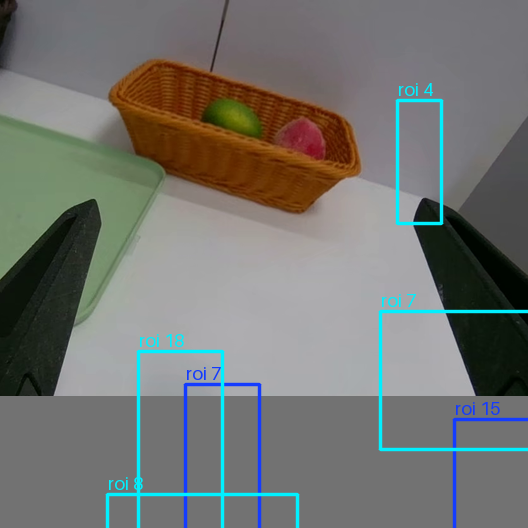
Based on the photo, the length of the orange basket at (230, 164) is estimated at 27.4 cm.
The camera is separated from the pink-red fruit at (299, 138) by 50.5 cm.
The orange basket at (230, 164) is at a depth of 46.8 cm.
